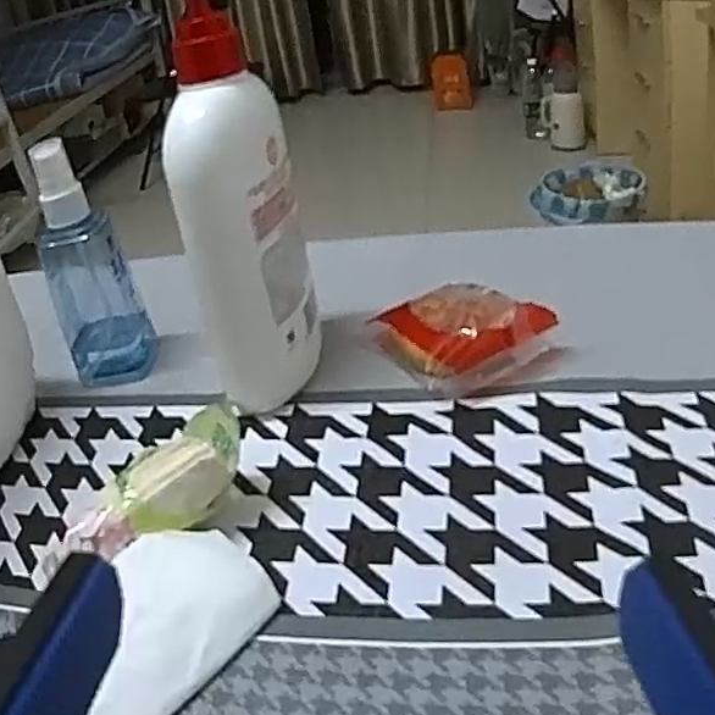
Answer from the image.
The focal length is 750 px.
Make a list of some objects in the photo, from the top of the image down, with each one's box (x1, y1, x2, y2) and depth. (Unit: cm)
blue spray bottle: [31, 138, 157, 386]; 36.8 cm
red snack packet: [373, 283, 559, 397]; 32.8 cm
green plastic wrapper: [38, 404, 240, 578]; 25.5 cm

